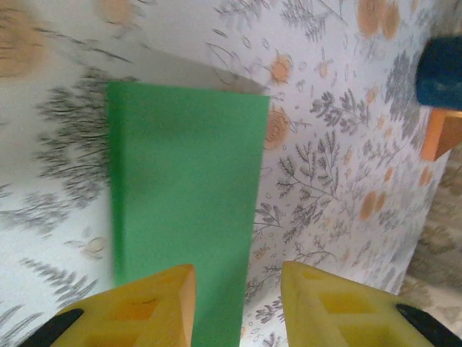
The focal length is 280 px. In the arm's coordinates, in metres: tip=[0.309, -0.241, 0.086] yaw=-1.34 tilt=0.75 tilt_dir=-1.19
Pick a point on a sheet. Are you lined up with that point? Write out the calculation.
Sheet: pixel (184, 202)
Going straight down, the gripper lands at: (155, 216)
Gap right in the image ~ 0.016 m
Gap up in the image ~ 0.001 m
Image right, in the arm's axes = (cos(yaw), sin(yaw)) = (cos(-1.34), sin(-1.34)) = (0.229, -0.973)
Image up, in the arm's axes = (-sin(yaw), cos(yaw)) = (0.973, 0.229)
Move = gap right * image right + gap up * image up = 0.016 * (0.229, -0.973) + 0.001 * (0.973, 0.229) = (0.005, -0.015) m
Target = tip + move = (0.309, -0.241) + (0.005, -0.015) = (0.314, -0.256) m
Distance to move = sqrt(0.005**2 + (-0.015)**2) = 0.016 m
Lined up (within 0.02 m)? 0.016 < 0.02, so yes
